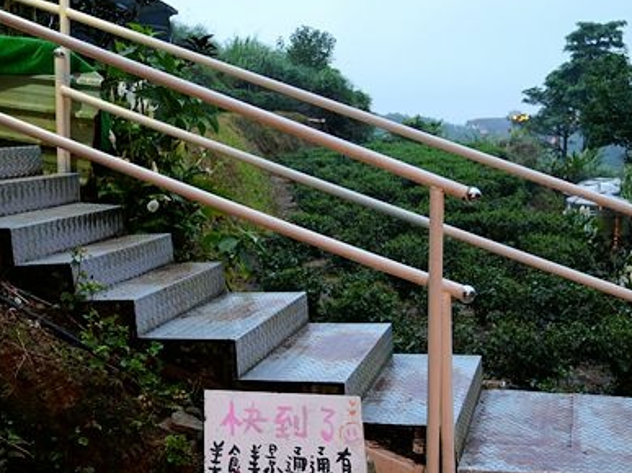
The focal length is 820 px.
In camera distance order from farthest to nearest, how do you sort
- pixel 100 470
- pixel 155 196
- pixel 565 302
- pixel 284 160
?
pixel 284 160, pixel 565 302, pixel 155 196, pixel 100 470

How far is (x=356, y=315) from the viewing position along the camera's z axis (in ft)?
17.7

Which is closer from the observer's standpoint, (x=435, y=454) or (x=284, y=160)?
(x=435, y=454)

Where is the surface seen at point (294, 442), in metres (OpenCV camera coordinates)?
(-0.06, 0.61, 2.39)

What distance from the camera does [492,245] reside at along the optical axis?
326cm

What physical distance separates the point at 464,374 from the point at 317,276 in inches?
118

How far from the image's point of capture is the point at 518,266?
25.3 ft

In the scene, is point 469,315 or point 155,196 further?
point 469,315

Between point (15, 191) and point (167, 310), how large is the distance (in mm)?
916

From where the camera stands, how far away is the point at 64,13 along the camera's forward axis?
379cm

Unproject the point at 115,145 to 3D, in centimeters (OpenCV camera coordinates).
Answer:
(-104, -47, 426)

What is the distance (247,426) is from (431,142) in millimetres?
1288

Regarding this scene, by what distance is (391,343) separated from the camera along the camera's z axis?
139 inches

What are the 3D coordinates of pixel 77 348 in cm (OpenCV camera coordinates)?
(-77, 36, 266)

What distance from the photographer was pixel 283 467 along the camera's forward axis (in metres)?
2.35

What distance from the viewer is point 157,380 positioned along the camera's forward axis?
2.67 metres

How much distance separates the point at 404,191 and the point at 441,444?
26.9 ft

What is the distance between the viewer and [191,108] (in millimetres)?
4304

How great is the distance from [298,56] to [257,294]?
16.7 metres

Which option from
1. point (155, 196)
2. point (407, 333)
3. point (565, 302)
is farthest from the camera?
point (565, 302)

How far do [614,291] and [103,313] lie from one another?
1.80m

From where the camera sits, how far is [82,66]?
15.9 ft

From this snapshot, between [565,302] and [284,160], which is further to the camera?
[284,160]
